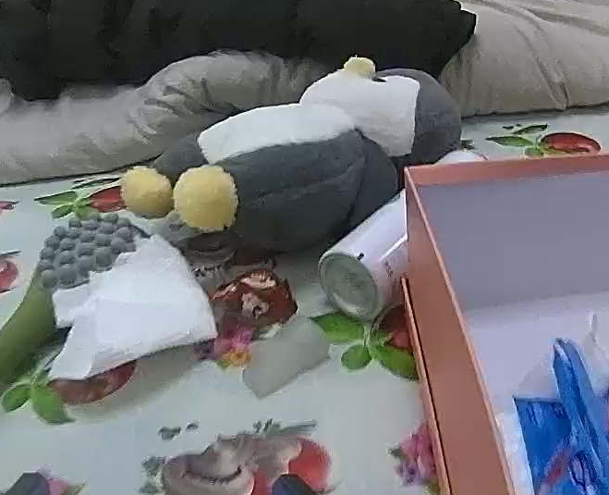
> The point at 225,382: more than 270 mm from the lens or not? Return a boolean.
true
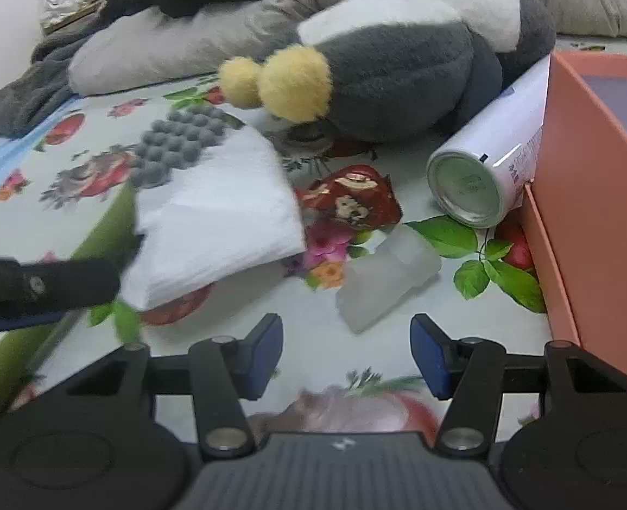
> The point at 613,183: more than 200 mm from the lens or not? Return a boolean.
false
